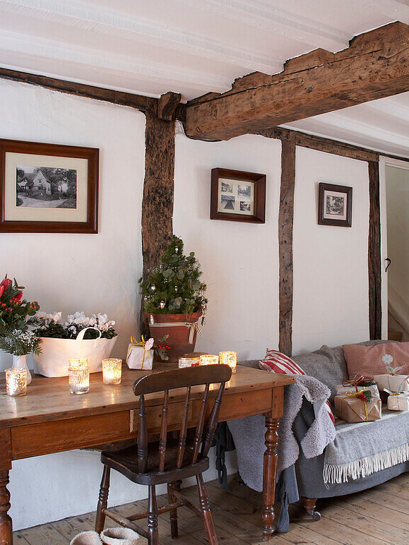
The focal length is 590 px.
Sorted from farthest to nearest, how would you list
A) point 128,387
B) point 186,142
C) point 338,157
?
1. point 338,157
2. point 186,142
3. point 128,387

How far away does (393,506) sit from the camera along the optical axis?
3103mm

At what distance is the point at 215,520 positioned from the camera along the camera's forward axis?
295cm

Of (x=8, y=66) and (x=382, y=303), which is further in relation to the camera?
(x=382, y=303)

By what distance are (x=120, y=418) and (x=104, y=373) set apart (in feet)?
1.25

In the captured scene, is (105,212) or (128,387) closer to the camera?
(128,387)

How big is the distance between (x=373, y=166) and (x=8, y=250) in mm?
3037

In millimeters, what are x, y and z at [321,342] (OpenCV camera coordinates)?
(858, 517, 4302)

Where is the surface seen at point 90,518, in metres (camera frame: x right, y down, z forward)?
(-0.59, 1.27, 3.00)

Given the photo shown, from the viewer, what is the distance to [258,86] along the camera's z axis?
3.03 m

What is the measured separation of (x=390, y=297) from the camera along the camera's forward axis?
605 cm

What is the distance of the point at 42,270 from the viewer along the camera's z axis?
3002 millimetres

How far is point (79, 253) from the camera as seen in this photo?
313cm

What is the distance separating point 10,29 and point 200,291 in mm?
1645

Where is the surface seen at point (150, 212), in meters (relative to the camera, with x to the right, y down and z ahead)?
(-0.30, -0.34, 3.39)

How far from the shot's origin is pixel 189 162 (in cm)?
357

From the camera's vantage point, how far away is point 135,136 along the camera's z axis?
3348 millimetres

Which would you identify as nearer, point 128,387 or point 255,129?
point 128,387

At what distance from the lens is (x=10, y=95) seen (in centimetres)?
294

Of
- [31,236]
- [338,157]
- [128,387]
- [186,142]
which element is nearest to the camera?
[128,387]

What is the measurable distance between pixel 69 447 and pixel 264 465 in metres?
1.04

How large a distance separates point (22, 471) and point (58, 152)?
1.59 metres

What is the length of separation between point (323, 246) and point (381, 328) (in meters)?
0.98
